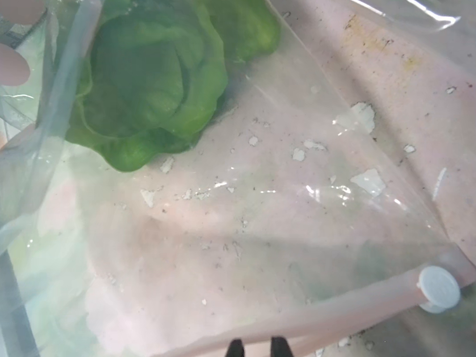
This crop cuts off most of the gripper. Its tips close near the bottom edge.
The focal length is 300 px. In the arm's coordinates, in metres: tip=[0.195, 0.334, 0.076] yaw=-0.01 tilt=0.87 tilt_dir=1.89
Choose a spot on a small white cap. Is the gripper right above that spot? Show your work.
Small white cap: pixel (438, 284)
Going straight down, the gripper lands at: (290, 334)
Offset right in the image ≈ 0.063 m
Offset up in the image ≈ 0.020 m
Image right, in the arm's axes = (cos(yaw), sin(yaw)) = (cos(-0.01), sin(-0.01)) = (1.000, -0.010)
Image up, in the arm's axes = (-sin(yaw), cos(yaw)) = (0.010, 1.000)
Move = offset right * image right + offset up * image up = 0.063 * (1.000, -0.010) + 0.020 * (0.010, 1.000) = (0.063, 0.019) m
Target = tip + move = (0.195, 0.334) + (0.063, 0.019) = (0.258, 0.353) m
Length of the move = sqrt(0.063^2 + 0.019^2) = 0.066 m
Lined up (within 0.02 m)? 0.066 >= 0.02, so no
